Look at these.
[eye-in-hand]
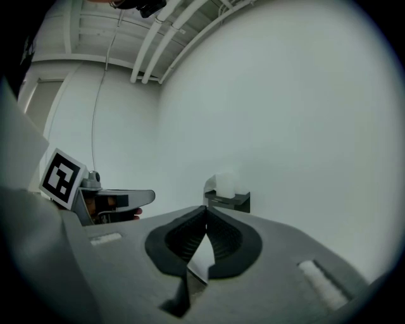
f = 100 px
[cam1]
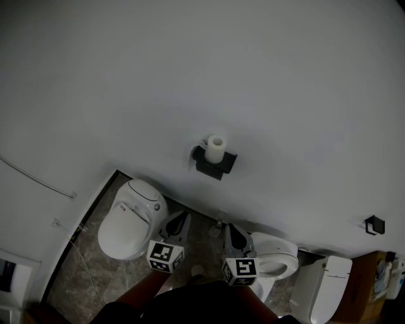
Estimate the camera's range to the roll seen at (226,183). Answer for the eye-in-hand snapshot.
I'd say 405 millimeters.
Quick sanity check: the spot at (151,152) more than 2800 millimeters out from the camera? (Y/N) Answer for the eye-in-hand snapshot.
N
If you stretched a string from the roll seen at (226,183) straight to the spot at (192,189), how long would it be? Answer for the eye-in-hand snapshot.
They're about 310 millimeters apart.
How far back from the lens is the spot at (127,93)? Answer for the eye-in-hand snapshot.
986 millimeters from the camera.
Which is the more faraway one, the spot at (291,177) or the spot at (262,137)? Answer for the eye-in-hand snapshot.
That's the spot at (262,137).
